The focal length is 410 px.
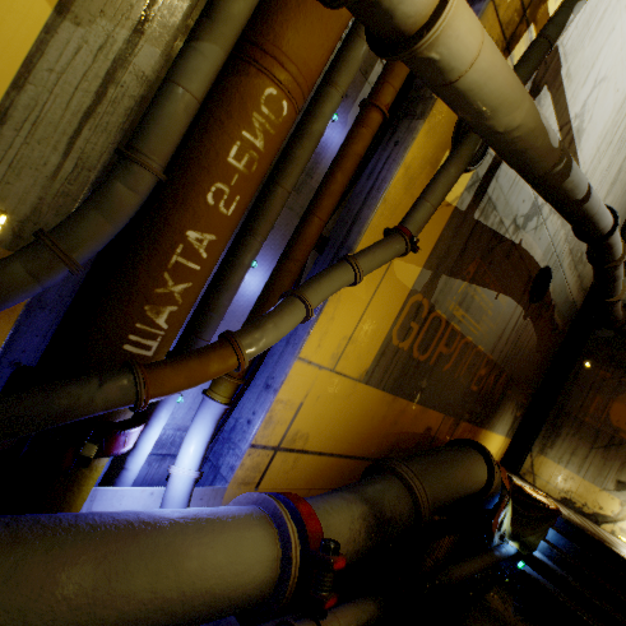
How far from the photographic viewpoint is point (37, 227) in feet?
8.30

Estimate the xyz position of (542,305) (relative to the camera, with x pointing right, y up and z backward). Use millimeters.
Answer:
(5216, 178, -8986)

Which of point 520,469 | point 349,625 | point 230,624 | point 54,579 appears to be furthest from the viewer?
point 520,469

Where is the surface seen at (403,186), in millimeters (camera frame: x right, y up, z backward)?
(1028, 1423, -4523)

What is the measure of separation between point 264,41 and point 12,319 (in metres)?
2.45

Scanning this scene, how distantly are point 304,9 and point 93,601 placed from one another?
12.6 ft

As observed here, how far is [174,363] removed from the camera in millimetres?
2766

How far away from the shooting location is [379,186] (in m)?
4.44

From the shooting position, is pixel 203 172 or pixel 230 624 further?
pixel 230 624

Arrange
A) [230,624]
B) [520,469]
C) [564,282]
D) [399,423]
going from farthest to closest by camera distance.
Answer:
[520,469] > [564,282] > [399,423] > [230,624]

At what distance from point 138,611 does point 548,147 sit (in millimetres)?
4867

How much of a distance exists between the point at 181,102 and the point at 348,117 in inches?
88.1

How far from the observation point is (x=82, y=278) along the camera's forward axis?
3.21 meters

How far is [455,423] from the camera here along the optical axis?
803 centimetres

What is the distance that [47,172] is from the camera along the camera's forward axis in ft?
8.08

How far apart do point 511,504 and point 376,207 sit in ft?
26.2

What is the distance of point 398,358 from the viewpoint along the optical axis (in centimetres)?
574

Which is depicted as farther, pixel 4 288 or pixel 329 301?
pixel 329 301

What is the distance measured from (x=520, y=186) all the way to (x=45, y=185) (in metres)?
6.37

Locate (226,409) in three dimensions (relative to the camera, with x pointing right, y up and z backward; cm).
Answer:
(-92, -104, -448)

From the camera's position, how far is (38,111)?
2.34 metres

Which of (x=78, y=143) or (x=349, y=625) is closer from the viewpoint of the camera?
(x=78, y=143)

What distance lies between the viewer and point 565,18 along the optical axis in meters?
4.59
